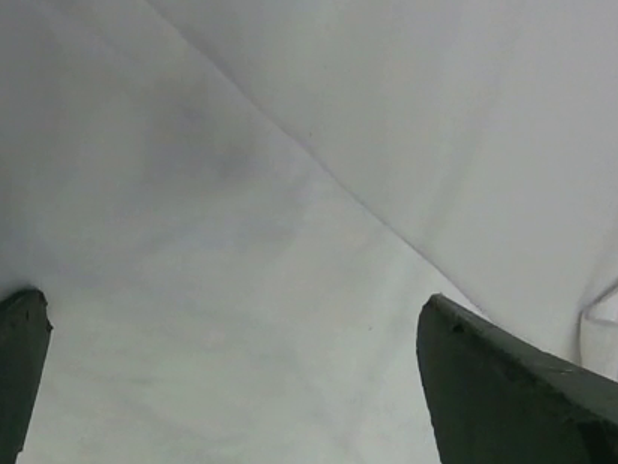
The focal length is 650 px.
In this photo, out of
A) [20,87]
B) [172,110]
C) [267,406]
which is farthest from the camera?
[267,406]

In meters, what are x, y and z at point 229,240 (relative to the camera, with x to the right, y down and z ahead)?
(-0.023, 0.002, 0.179)

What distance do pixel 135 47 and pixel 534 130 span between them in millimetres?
177

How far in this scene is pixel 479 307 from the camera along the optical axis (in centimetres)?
28.3

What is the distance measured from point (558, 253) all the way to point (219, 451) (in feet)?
0.623

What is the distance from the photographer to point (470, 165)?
245mm

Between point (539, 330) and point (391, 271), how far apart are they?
129 millimetres

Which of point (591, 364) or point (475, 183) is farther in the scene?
point (591, 364)

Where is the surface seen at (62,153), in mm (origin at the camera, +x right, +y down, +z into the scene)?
(-55, -18, 138)

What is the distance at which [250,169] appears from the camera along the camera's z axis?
0.577 feet

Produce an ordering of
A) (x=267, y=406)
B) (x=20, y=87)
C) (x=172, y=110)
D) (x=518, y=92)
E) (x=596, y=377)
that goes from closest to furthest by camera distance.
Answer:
(x=596, y=377), (x=20, y=87), (x=172, y=110), (x=267, y=406), (x=518, y=92)

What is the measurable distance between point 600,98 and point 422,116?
4.59 inches

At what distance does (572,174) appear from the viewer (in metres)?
0.298

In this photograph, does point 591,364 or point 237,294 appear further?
point 591,364

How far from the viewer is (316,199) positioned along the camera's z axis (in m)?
0.197

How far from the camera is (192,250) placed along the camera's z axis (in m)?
0.171

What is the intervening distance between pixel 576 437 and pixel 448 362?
0.156 feet

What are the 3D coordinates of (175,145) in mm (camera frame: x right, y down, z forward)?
(-33, -21, 158)

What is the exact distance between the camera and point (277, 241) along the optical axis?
192 mm

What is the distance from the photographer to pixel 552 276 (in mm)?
319

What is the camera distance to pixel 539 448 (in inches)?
3.72

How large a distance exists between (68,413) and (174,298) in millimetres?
41

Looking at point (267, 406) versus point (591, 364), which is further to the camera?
point (591, 364)
